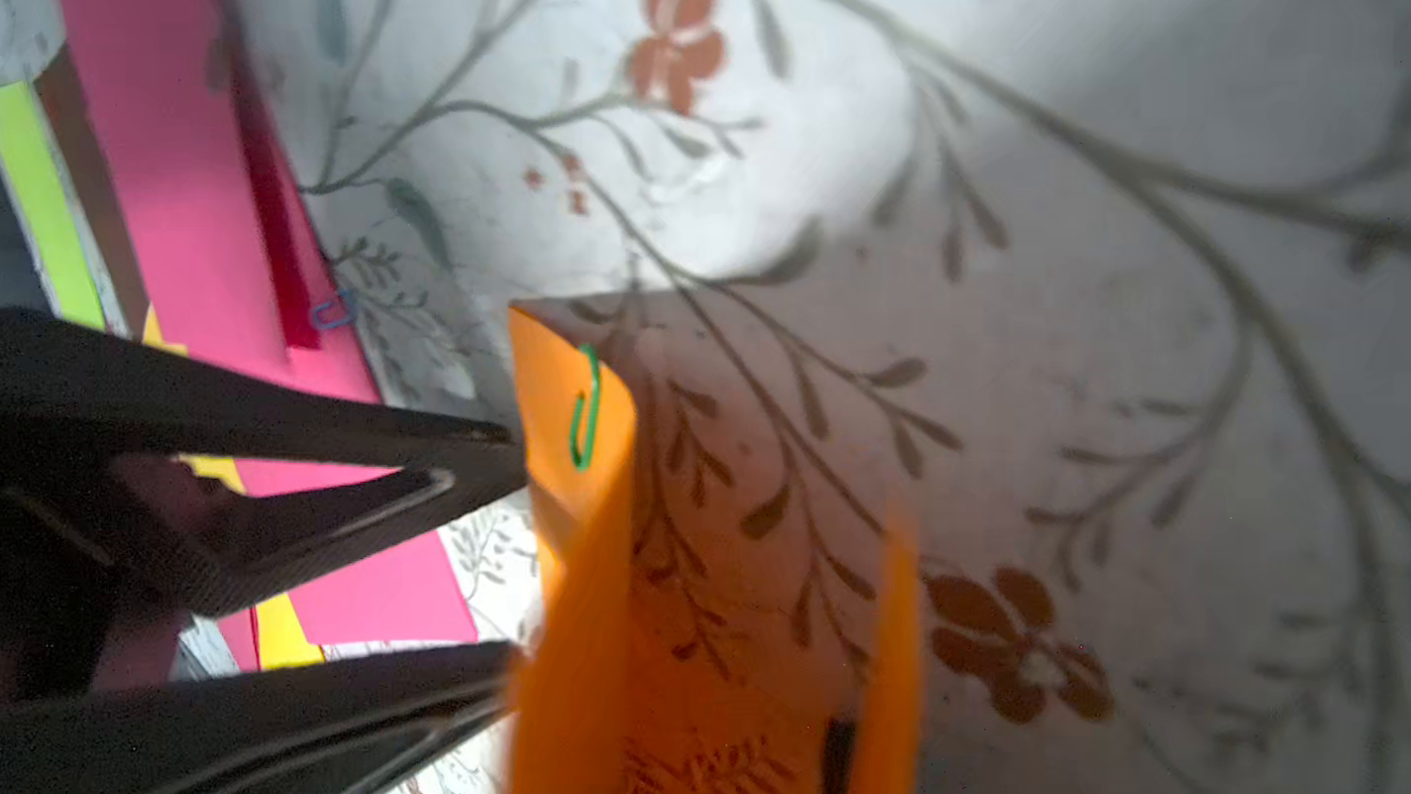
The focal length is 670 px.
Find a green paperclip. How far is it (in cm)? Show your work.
Pixel: (585, 397)
Edge pixels: (577, 470), (594, 350)
Size in the image = √((594 − 577)² + (470 − 350)²) = 121 px
True size ≈ 2.0 cm
Depth = focal length × true size ÷ size in the image = 670 × 2.0 ÷ 121 = 11.1 cm
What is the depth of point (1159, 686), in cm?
6.5
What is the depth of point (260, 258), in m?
0.179
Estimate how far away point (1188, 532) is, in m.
0.060
